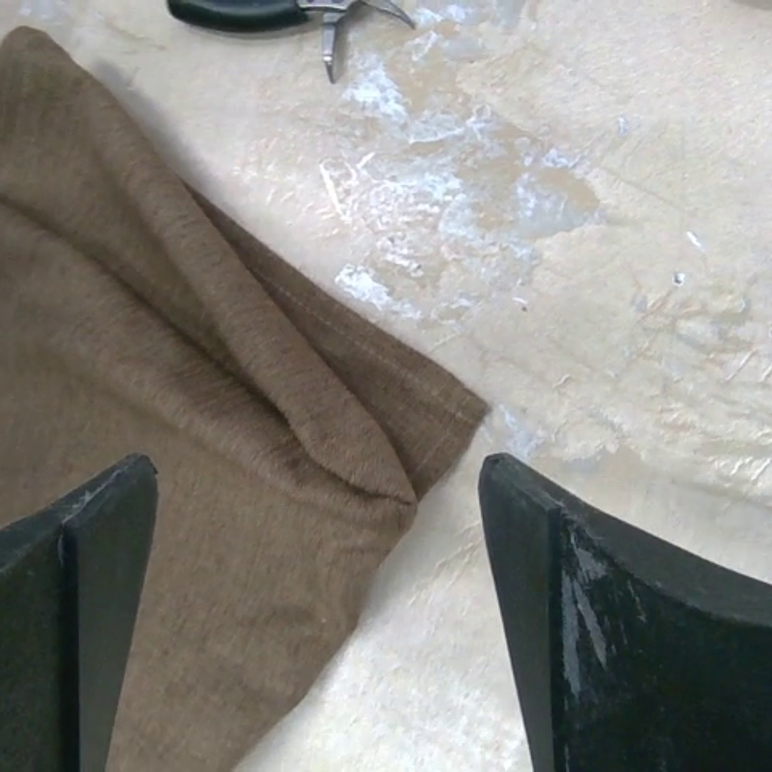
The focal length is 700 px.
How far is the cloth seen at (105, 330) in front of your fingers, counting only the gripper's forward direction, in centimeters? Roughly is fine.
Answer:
11 cm
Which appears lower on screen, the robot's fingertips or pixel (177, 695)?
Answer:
Pixel (177, 695)
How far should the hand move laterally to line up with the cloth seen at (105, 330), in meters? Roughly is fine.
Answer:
Left 0.09 m
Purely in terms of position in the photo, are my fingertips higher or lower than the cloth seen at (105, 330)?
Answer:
Lower
